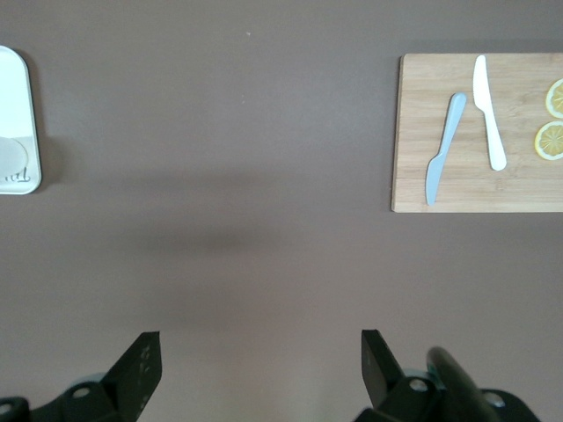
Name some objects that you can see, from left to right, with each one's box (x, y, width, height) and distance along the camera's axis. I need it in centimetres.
1. white plastic tray: [0, 46, 41, 148], 53.8 cm
2. white round lid: [0, 136, 28, 42], 53.3 cm
3. wooden cutting board: [391, 54, 172, 158], 50.8 cm
4. light blue knife: [426, 92, 40, 114], 50.9 cm
5. white knife: [473, 55, 34, 116], 50.9 cm

